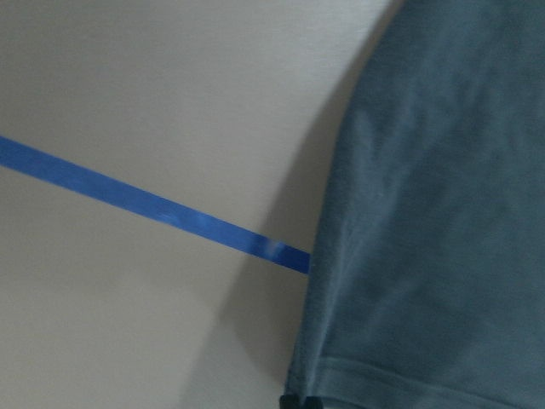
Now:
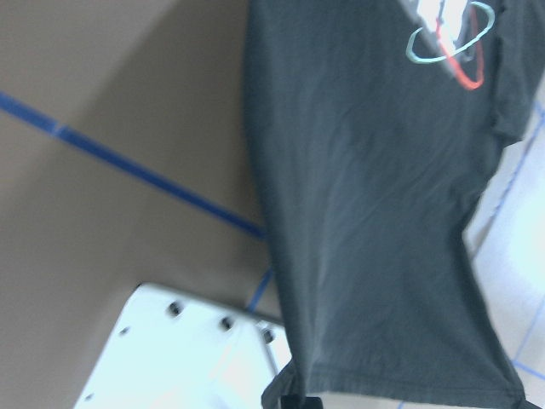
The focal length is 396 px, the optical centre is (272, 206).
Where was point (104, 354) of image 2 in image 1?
out of view
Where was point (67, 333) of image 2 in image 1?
out of view
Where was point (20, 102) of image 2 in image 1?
[222, 216]
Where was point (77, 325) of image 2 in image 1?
out of view
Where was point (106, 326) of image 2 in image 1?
out of view
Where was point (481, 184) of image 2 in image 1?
out of view
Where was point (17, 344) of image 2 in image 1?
out of view
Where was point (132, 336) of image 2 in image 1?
out of view
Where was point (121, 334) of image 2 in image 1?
out of view
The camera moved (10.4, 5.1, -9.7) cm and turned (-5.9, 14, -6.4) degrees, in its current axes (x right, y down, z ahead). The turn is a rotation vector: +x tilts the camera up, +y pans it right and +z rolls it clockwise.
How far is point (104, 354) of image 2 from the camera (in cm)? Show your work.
In image 1: out of view, so can't triangulate
Estimated depth ≈ 32.9 cm
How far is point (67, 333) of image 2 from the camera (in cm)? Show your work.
In image 1: out of view, so can't triangulate
Estimated depth ≈ 31.2 cm
